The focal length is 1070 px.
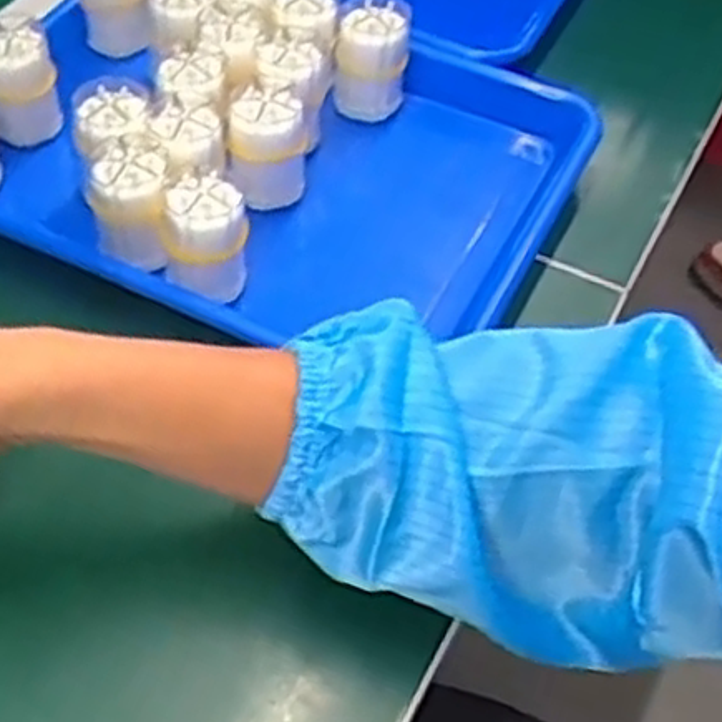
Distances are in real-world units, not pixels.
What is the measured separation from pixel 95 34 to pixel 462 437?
40.1 centimetres

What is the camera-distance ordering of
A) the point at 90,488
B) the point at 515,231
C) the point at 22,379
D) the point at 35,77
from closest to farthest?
the point at 22,379
the point at 90,488
the point at 35,77
the point at 515,231

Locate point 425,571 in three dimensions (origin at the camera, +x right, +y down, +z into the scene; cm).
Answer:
(2.2, 7.5, 38.9)

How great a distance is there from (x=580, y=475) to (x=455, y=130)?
329mm

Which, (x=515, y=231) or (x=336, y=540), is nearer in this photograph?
(x=336, y=540)

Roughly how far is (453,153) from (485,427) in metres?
0.313

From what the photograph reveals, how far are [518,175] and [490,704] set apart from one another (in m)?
0.301

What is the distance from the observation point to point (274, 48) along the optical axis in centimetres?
56.6

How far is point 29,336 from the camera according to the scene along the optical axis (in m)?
0.372

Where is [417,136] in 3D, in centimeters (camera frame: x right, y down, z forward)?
(3.3, -13.6, 65.3)

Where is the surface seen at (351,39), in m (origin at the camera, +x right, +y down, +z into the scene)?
(-0.007, -0.177, 0.587)

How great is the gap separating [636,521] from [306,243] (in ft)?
0.991

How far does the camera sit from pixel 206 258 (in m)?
0.497

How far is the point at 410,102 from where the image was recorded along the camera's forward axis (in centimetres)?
64.5

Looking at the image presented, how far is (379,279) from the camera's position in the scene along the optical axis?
0.642 m

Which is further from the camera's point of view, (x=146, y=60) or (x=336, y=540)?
(x=146, y=60)

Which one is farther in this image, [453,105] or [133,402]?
[453,105]

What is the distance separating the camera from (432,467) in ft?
1.240

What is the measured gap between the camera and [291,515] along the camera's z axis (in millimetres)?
398

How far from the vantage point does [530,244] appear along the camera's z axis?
60.2 cm

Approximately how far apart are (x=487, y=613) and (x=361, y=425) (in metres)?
0.087

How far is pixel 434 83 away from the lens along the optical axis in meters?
0.637

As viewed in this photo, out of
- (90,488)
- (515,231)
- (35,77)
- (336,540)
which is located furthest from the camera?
(515,231)
